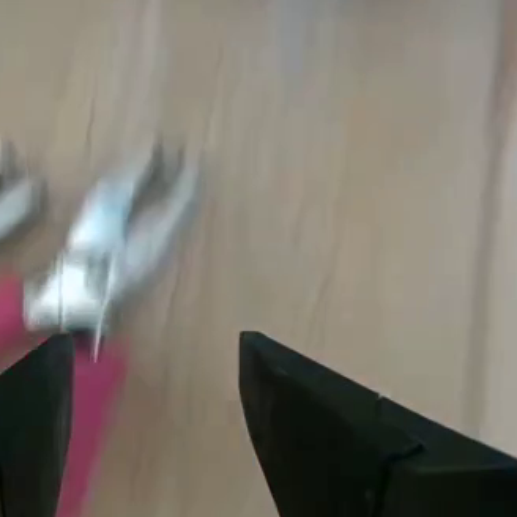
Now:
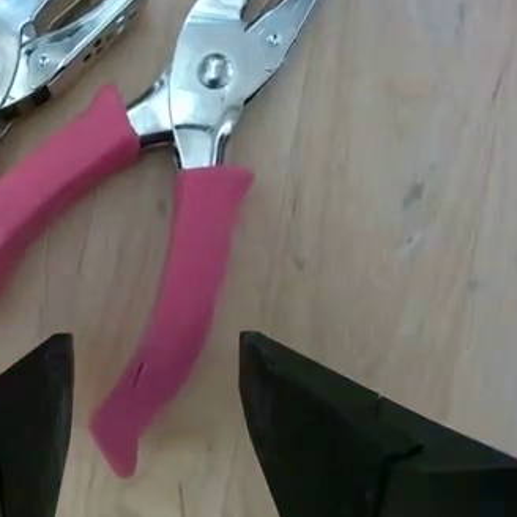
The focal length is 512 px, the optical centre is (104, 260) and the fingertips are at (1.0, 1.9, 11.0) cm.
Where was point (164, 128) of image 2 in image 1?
[55, 322]
